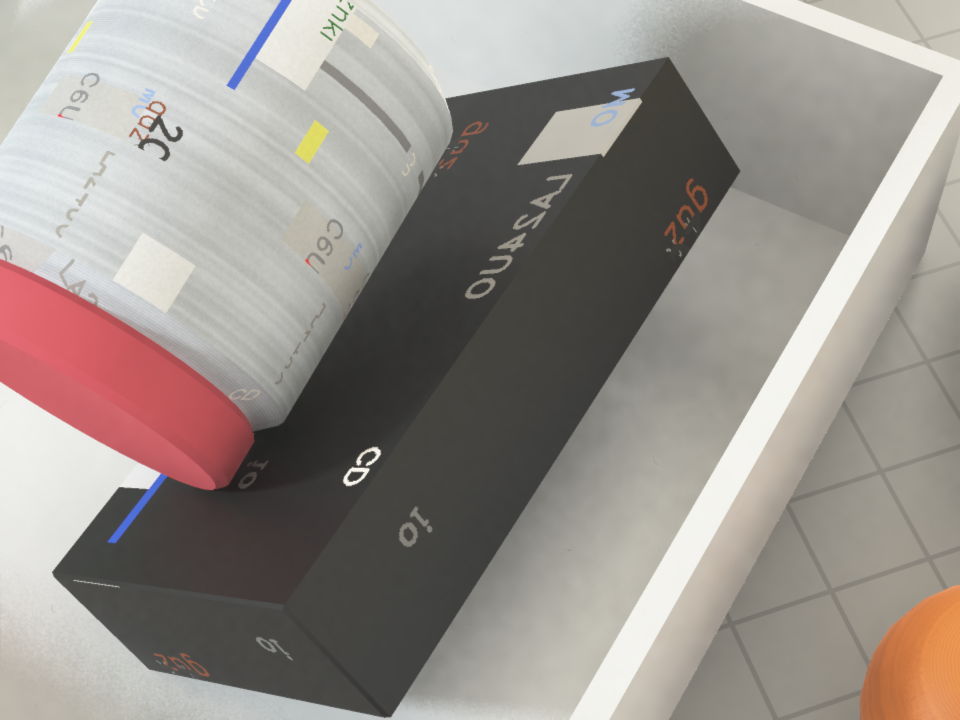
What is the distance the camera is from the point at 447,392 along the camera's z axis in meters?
0.380

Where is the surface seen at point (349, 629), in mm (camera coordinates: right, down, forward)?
(-26, 55, 361)

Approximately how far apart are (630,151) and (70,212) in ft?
0.446

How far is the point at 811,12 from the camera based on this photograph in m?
0.454

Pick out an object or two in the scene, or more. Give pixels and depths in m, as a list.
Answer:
- box (421,402): 0.377 m

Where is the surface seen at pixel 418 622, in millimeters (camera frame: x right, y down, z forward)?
(-13, 55, 374)

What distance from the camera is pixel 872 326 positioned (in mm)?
466

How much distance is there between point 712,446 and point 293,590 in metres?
0.152

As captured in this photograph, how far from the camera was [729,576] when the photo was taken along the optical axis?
41.8 cm

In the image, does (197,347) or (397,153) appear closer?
(197,347)

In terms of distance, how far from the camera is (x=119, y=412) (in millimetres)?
359

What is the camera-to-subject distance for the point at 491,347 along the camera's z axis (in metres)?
0.389

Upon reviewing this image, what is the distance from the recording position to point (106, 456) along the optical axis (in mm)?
469

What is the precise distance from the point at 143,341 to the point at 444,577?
81 millimetres

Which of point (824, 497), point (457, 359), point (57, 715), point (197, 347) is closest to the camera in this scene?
point (197, 347)

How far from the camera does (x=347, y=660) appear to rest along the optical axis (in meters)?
0.361

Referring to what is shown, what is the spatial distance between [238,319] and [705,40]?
0.176 metres
